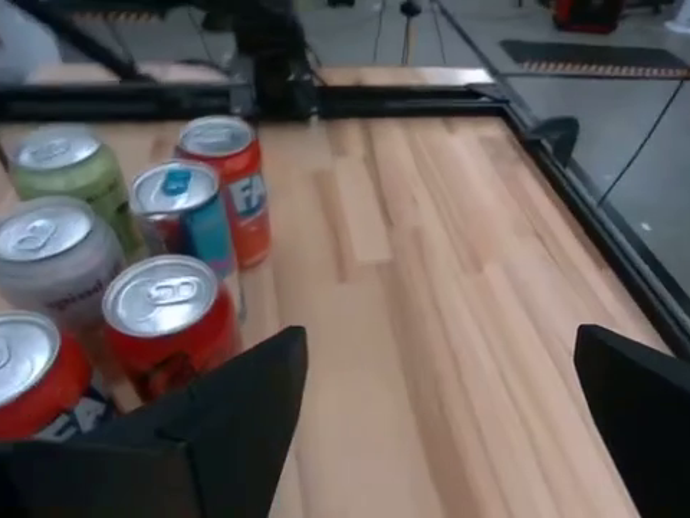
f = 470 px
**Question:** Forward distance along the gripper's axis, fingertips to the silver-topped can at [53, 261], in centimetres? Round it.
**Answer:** approximately 14cm

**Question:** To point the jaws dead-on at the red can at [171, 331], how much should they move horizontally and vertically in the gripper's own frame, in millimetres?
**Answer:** left: 122mm, then down: 54mm

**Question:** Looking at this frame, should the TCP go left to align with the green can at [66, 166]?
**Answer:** yes

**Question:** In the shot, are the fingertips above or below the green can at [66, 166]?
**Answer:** below

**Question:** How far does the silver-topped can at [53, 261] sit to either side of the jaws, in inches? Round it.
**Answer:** left: 8in

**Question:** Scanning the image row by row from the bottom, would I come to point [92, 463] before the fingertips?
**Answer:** yes

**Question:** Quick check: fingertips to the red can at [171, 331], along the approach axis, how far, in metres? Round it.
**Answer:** approximately 0.10m

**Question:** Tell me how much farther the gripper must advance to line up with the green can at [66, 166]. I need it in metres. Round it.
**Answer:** approximately 0.21m

